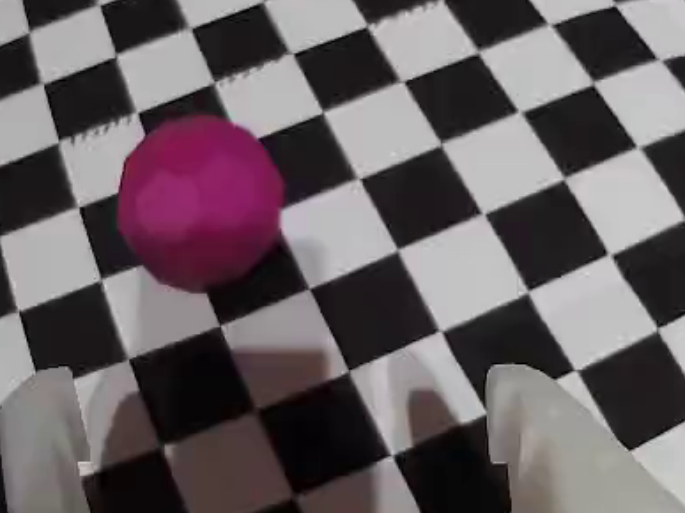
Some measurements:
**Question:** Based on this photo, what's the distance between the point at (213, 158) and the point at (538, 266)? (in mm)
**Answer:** It's about 71 mm.

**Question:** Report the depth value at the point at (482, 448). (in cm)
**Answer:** Around 18.2 cm.

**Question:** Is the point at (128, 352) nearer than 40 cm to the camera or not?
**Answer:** yes

